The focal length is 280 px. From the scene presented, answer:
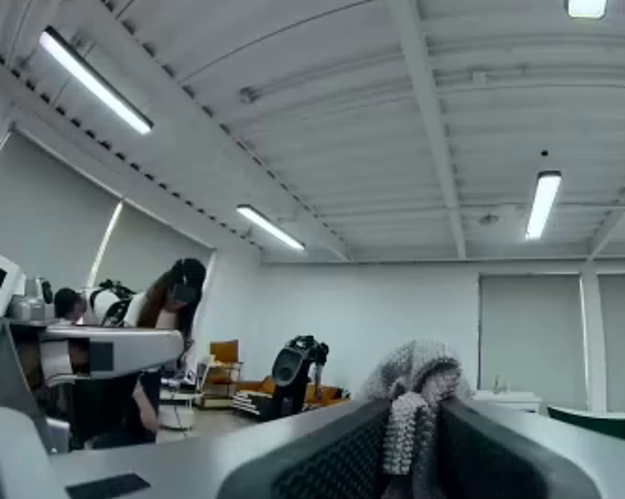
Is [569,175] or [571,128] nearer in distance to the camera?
[571,128]

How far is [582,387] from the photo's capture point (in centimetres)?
231.1

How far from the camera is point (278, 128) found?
8.112 feet

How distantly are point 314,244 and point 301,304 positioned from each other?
1050 mm

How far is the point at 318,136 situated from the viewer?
7.991 feet

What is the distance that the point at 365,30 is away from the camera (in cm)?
145.1

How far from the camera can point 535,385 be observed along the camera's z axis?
267.3 centimetres

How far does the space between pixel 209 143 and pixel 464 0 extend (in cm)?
238.1

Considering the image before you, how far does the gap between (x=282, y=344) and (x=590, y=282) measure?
4984 millimetres

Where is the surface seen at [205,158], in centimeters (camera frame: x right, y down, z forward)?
(-120.3, -97.7, 317.7)

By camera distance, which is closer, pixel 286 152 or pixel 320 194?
pixel 286 152

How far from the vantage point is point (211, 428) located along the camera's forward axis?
3285 millimetres

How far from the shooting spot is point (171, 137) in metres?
2.942

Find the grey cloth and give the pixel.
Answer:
(402, 439)

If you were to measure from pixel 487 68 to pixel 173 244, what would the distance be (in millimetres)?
4633

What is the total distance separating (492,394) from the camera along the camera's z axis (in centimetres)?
271.8

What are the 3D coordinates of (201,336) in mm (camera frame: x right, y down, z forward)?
(-1853, 1379, 4701)

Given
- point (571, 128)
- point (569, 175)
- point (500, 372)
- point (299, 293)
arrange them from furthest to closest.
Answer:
point (299, 293) > point (500, 372) > point (569, 175) > point (571, 128)
